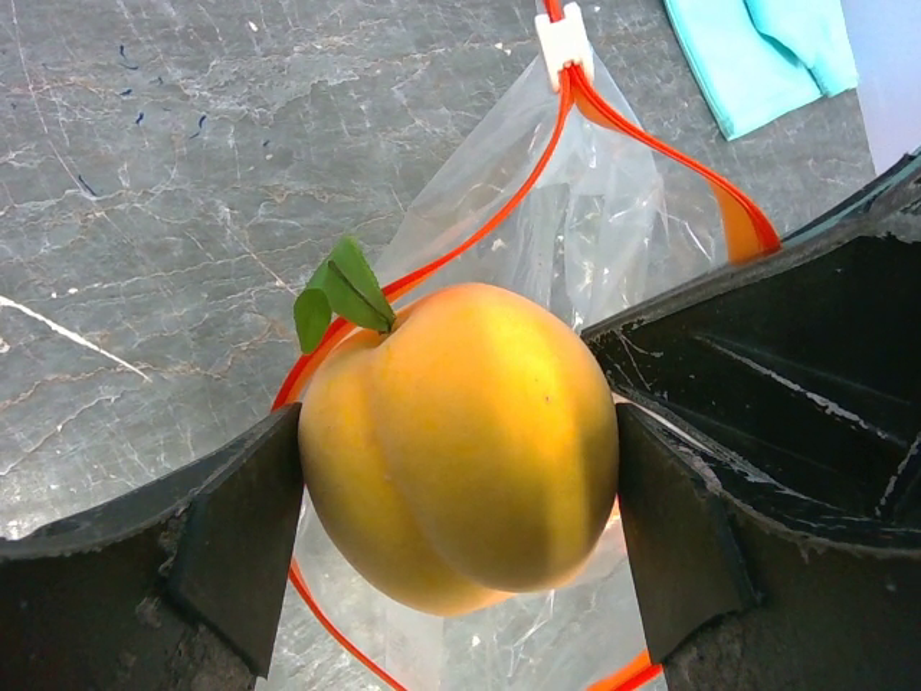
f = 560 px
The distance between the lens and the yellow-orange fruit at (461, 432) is 11 centimeters.
